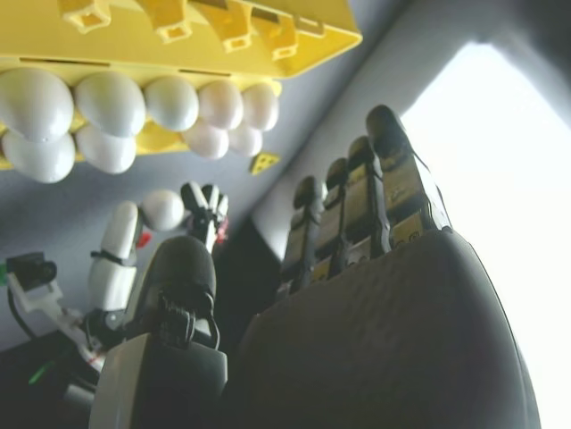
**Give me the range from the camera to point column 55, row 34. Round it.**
7 inches

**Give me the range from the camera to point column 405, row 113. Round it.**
16 inches

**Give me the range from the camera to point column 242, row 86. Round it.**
11 inches

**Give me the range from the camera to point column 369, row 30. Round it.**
15 inches

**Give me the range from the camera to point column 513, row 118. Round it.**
13 inches

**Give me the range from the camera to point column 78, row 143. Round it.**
9 inches

